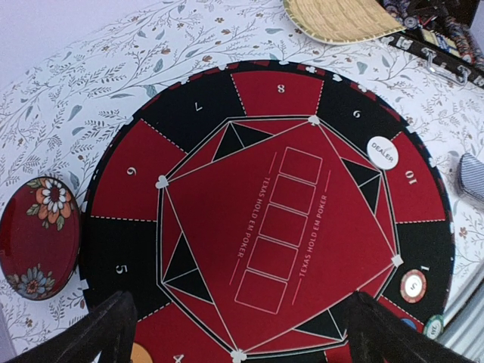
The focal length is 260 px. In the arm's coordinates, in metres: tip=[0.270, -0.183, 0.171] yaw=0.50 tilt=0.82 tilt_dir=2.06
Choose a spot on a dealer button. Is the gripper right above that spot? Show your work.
Dealer button: pixel (381, 150)
Where the gripper would land: (239, 288)
Error right in the image ≈ 0.186 m
Error up in the image ≈ 0.159 m
Image right, in the arm's axes = (cos(yaw), sin(yaw)) = (cos(0.50), sin(0.50)) = (0.878, 0.479)
Image up, in the arm's axes = (-sin(yaw), cos(yaw)) = (-0.479, 0.878)
Move = error right * image right + error up * image up = 0.186 * (0.878, 0.479) + 0.159 * (-0.479, 0.878) = (0.087, 0.229) m
Goal = tip + move = (0.270, -0.183) + (0.087, 0.229) = (0.357, 0.046) m
Length of the move = sqrt(0.087^2 + 0.229^2) = 0.245 m
Lined up (within 0.02 m)? 0.245 >= 0.02, so no
